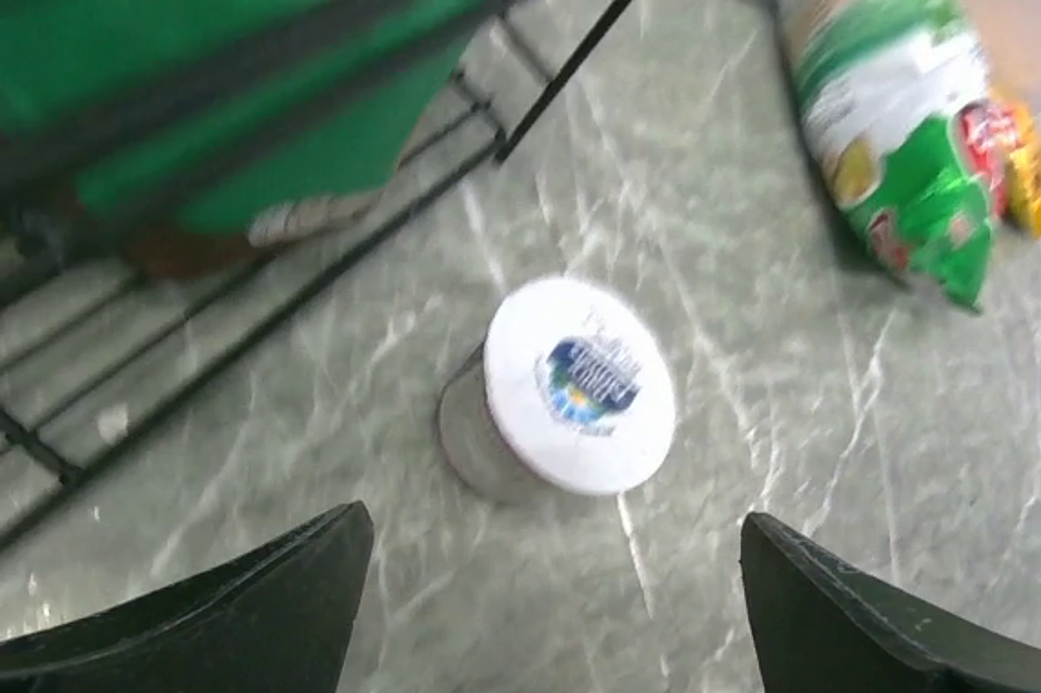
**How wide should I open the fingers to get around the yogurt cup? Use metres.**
Approx. 0.079 m

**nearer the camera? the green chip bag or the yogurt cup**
The yogurt cup

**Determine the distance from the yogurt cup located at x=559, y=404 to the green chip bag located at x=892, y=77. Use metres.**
Approx. 0.328 m

